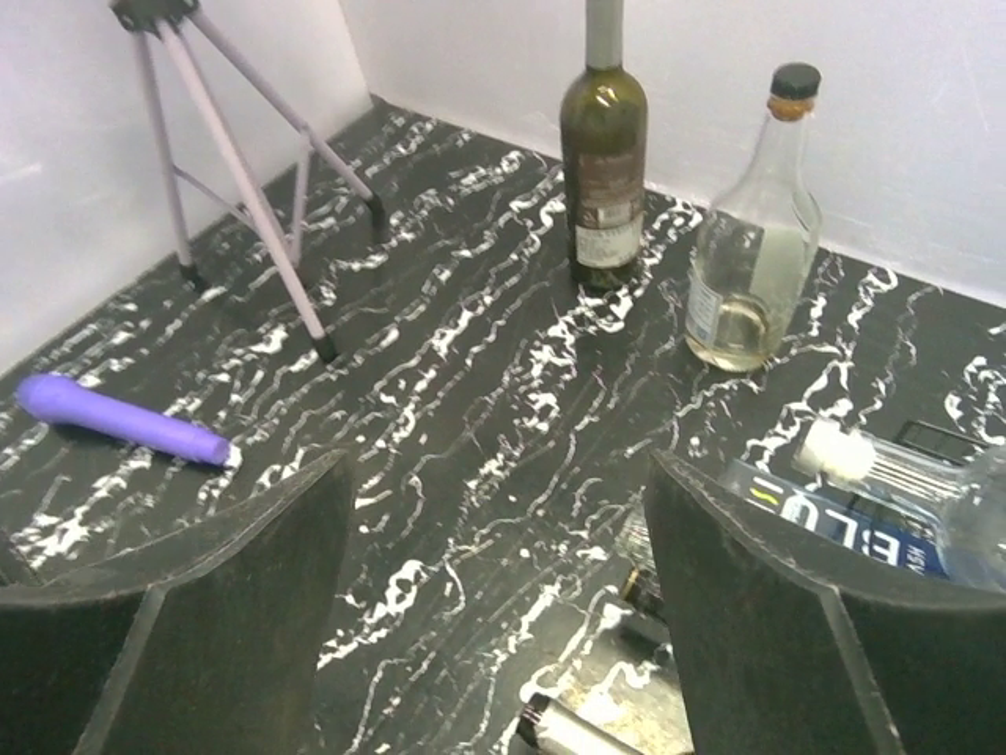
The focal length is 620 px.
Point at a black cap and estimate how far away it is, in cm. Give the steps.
Location: (794, 79)
Endpoints: (772, 81), (819, 81)
Apparent span = 819 - 772 = 47 px
Physical span ~ 2.8 cm
Distance = focal length * physical span / apparent span = 620 * 2.8 / 47 = 36.9 cm
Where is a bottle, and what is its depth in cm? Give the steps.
Location: (760, 228)
Endpoints: (716, 199), (818, 236)
Apparent span = sqrt((818 - 716)**2 + (236 - 199)**2) = 109 px
Physical span ~ 8.0 cm
Distance = focal length * physical span / apparent span = 620 * 8.0 / 109 = 45.5 cm
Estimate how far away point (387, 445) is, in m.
0.559
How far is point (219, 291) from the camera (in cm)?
71.5
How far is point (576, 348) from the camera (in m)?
0.601
